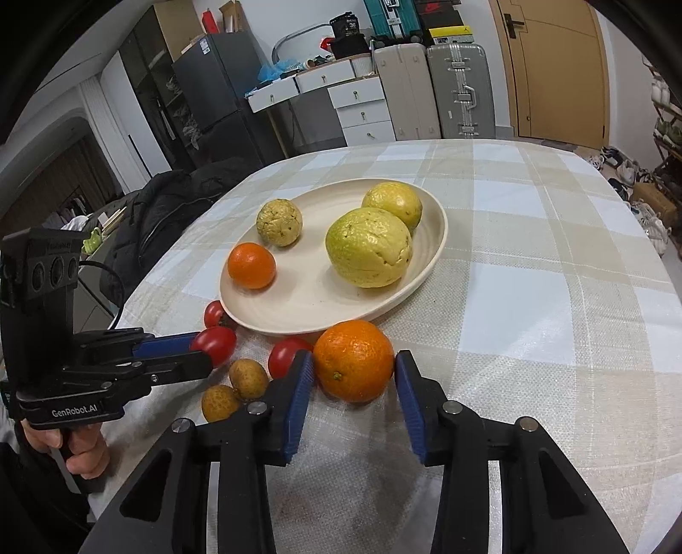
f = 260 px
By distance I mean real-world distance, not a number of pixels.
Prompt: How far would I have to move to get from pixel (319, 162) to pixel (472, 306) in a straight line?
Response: 37.1 centimeters

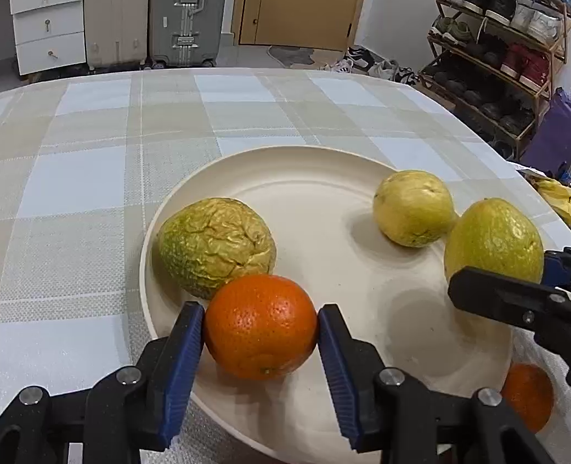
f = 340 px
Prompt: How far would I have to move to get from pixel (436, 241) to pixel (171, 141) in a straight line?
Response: 21.9 centimeters

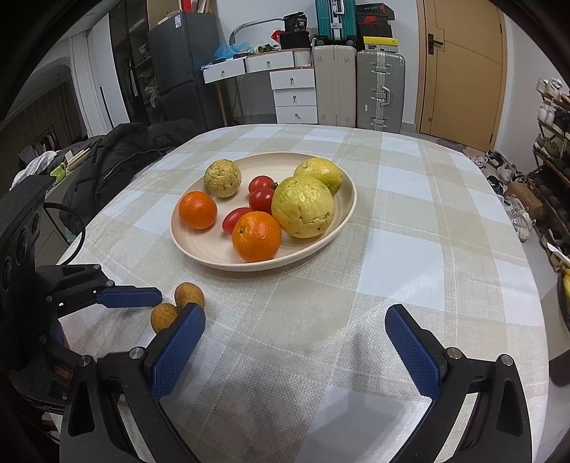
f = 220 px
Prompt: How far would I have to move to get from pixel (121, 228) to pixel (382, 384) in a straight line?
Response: 36.9 centimeters

